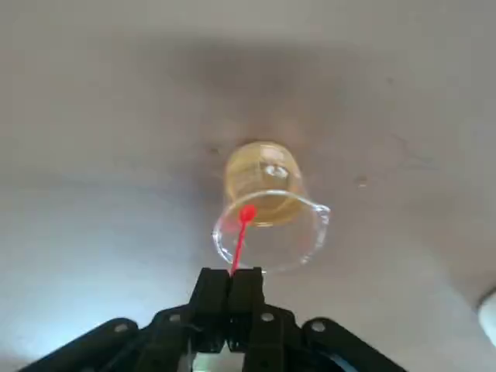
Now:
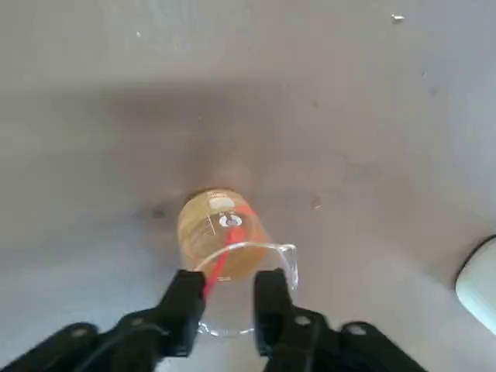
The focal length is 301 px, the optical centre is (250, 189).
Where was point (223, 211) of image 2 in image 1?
[272, 162]
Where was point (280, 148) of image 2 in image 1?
[341, 118]
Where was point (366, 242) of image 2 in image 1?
[399, 235]
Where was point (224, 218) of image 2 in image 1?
[271, 167]
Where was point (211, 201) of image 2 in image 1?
[262, 150]
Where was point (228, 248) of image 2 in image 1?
[268, 192]
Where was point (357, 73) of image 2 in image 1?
[446, 59]
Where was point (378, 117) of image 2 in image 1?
[453, 112]
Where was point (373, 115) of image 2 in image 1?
[449, 109]
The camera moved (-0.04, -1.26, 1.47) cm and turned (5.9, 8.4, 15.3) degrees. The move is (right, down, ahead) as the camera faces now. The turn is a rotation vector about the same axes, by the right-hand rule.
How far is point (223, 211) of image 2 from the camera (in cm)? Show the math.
Match in image 1: (272, 162)
Lens distortion: small
Without the rotation = (272, 162) rotated by (-5.9, -8.4, -15.3) degrees = (225, 194)
Disparity in y = 194 - 211 = -17 px
Pixels from centre = 194 - 189 = 5 px
Depth = (focal length * move down - pixels from centre * move ahead) / disparity = (301 * (-1.26) - 5 * 1.47) / (-17) = (-379.26 - 7.35) / (-17) = -386.61 / (-17) = 22.7 cm
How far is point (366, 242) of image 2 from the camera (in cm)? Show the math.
Match in image 1: (399, 235)
Lens distortion: small
Without the rotation = (399, 235) rotated by (-5.9, -8.4, -15.3) degrees = (360, 229)
Disparity in y = 229 - 242 = -13 px
Pixels from centre = 229 - 189 = 40 px
Depth = (focal length * move down - pixels from centre * move ahead) / disparity = (301 * (-1.26) - 40 * 1.47) / (-13) = (-379.26 - 58.8) / (-13) = -438.06 / (-13) = 33.7 cm
